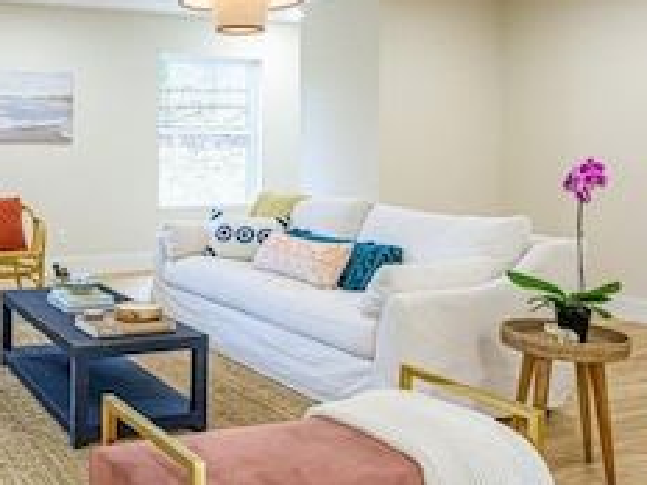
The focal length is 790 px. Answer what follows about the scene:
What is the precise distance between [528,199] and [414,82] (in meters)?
1.38

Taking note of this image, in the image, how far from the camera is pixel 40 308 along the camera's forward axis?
11.9 feet

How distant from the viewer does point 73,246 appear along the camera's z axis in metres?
6.89

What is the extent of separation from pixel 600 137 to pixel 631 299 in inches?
46.4

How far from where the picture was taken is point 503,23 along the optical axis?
709 cm

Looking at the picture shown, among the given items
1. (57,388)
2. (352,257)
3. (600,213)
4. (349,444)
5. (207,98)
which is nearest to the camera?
(349,444)

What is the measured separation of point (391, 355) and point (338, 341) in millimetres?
335

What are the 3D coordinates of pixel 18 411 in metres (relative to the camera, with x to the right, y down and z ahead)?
(-1.34, 0.76, 3.34)

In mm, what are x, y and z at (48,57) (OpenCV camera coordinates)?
(-2414, -1642, 6548)

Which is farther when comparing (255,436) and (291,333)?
(291,333)

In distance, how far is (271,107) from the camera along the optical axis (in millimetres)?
8067

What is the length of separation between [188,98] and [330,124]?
1.61m

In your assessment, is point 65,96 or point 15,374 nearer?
point 15,374

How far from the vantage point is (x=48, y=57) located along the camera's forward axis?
258 inches

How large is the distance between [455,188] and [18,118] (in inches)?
147

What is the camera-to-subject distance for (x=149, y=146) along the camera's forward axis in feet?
23.8

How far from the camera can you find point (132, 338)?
316 cm

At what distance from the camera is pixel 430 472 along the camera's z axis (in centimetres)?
208

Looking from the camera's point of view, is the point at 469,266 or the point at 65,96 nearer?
the point at 469,266

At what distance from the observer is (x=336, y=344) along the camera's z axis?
370 centimetres

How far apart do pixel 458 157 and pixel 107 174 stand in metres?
3.02

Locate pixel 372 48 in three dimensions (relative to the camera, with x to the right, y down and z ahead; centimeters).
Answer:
(34, -154, 641)

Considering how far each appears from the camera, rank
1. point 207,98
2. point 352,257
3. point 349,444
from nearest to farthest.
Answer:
1. point 349,444
2. point 352,257
3. point 207,98
